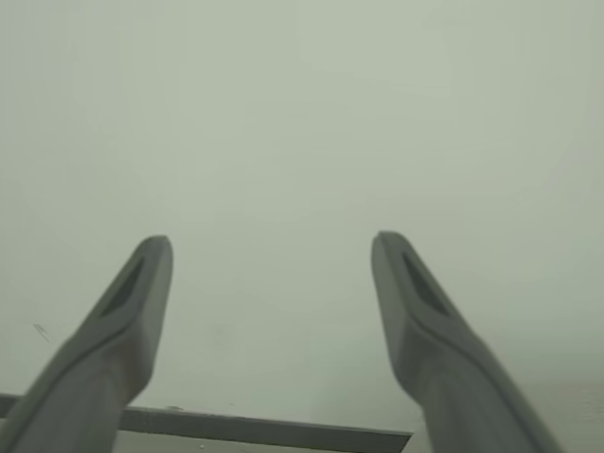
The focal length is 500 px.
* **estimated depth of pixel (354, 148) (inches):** 23.7
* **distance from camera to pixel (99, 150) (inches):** 24.1
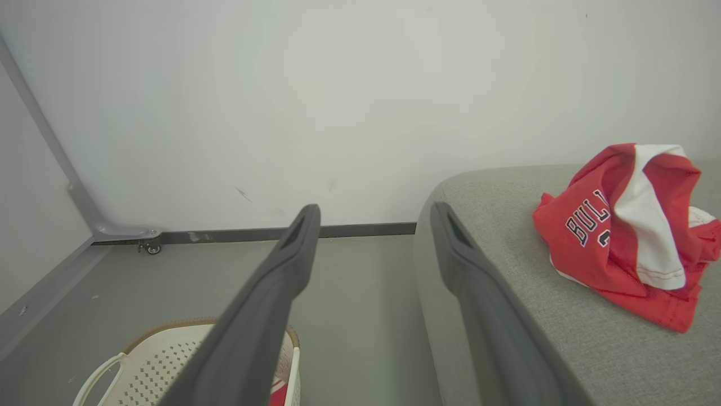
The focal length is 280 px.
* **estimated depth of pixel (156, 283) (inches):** 30.6
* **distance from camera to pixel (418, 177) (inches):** 31.3
